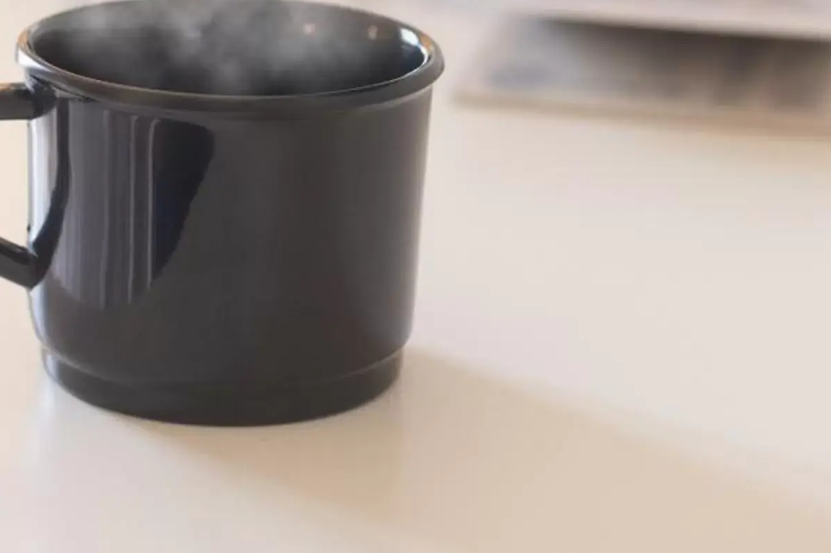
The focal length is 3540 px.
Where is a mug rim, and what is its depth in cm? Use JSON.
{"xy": [225, 104], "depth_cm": 71.9}
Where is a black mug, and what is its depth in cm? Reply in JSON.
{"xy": [207, 202], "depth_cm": 72.4}
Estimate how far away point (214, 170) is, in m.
0.72
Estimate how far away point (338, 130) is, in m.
0.73
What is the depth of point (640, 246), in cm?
84.2
